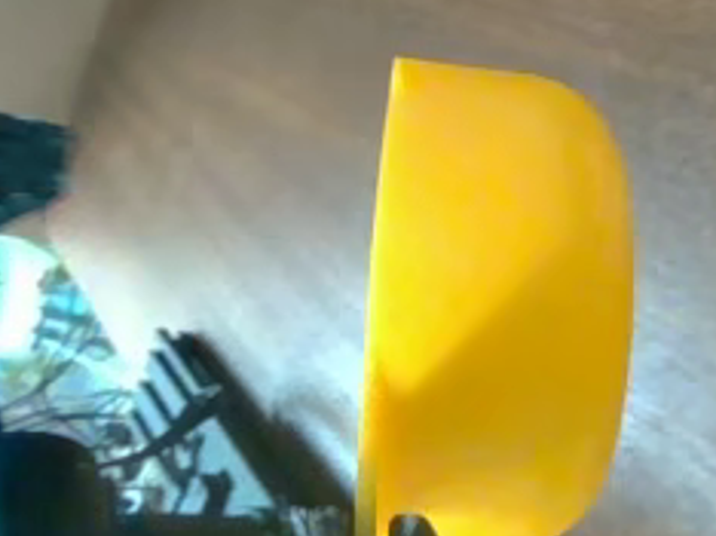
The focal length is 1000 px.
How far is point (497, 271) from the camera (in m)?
0.103
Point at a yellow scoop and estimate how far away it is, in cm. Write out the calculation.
Position in the image: (500, 261)
Endpoints: (368, 305), (627, 321)
Size in pixels = √((627 − 368)² + (321 − 305)²) = 259 px
Actual size ≈ 2.8 cm
Depth = focal length × actual size / size in pixels = 1000 × 2.8 / 259 = 10.8 cm
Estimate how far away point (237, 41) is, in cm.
61.8
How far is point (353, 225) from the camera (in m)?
0.466
